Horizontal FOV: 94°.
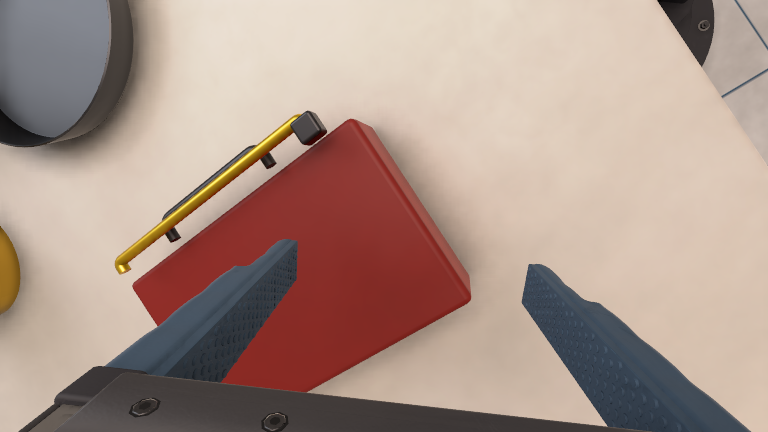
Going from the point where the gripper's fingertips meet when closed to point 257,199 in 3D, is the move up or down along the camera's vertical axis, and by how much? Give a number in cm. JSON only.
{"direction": "up", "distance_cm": 4.6}

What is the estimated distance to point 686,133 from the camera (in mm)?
309

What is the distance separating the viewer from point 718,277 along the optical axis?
0.318 meters

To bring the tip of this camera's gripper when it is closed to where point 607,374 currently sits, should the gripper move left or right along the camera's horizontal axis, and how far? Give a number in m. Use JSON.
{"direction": "right", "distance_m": 0.060}

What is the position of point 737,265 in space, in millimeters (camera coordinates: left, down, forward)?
(-307, 43, 314)

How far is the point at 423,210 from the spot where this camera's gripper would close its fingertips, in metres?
0.144

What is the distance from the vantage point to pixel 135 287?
1.163ft

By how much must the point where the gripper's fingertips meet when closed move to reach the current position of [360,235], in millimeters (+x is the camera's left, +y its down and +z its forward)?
(34, -15, 96)

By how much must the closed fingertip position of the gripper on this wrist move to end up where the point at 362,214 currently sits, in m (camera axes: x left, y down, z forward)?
(0.032, -0.033, 0.093)

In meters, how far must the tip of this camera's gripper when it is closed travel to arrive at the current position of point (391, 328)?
0.119

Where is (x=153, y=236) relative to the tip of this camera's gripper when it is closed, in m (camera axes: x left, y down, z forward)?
(0.215, -0.014, 0.108)

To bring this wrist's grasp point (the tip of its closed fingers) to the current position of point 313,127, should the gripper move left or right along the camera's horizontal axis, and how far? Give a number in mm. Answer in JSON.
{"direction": "left", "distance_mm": 67}

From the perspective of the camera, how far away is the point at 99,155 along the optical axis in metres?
0.434

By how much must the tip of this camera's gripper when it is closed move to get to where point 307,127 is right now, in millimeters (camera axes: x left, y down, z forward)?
(72, -97, 64)

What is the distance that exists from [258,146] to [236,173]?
0.030 metres

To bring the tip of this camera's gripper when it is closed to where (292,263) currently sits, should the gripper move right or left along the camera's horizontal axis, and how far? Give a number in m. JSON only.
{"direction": "left", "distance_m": 0.064}

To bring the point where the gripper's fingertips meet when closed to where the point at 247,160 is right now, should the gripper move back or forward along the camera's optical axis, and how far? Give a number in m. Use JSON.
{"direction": "forward", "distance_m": 0.081}

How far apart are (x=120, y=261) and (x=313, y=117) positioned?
0.223 m

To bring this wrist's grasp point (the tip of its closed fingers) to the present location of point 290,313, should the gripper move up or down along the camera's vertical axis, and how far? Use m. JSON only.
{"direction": "down", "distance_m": 0.056}
